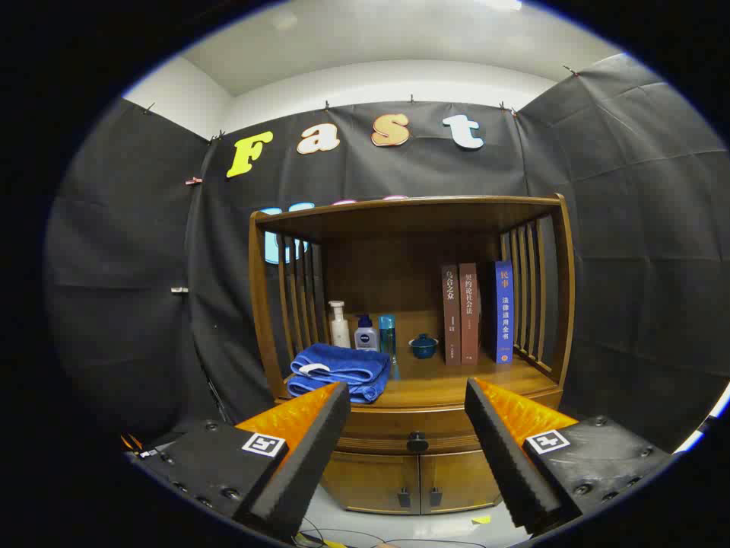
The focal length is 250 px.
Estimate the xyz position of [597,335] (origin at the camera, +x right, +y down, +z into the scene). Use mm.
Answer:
(855, 259, 596)

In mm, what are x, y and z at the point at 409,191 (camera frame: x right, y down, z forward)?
(195, -445, 1093)

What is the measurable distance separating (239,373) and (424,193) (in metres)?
1.439

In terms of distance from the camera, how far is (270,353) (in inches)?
16.46

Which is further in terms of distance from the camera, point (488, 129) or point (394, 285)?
point (488, 129)

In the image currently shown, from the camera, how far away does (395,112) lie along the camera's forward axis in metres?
1.141

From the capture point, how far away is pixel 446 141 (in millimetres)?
1086

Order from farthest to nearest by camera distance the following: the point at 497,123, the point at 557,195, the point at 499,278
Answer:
the point at 497,123 → the point at 499,278 → the point at 557,195

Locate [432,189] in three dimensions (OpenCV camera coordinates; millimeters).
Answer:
(301, -457, 1077)

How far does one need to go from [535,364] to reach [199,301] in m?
1.482

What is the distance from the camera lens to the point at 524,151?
1006 mm

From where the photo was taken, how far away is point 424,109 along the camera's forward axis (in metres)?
1.118

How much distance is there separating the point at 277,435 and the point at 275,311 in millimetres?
1071

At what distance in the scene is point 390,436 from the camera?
0.342m

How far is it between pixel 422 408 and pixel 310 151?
1.378 metres

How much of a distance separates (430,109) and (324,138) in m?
0.638

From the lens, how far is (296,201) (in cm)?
116.5

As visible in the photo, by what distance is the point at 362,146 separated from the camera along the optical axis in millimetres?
1149

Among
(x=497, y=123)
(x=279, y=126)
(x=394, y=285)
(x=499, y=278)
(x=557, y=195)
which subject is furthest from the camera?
(x=279, y=126)

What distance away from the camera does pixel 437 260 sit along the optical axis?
0.695 m

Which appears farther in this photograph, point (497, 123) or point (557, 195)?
point (497, 123)

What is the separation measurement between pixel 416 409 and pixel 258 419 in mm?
344

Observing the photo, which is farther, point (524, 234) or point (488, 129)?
point (488, 129)
